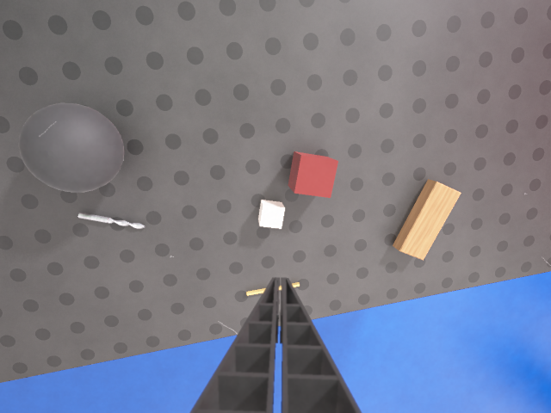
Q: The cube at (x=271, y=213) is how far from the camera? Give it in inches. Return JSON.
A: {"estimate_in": 11.1}
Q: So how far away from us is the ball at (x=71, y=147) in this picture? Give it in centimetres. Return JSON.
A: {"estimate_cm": 20.5}
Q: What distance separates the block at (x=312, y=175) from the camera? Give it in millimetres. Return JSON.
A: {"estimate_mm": 263}
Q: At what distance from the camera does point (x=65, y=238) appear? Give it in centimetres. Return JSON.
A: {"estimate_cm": 28.4}
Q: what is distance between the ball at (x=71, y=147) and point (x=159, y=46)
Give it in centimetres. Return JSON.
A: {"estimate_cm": 11.1}
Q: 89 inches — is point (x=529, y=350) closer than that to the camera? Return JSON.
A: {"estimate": true}
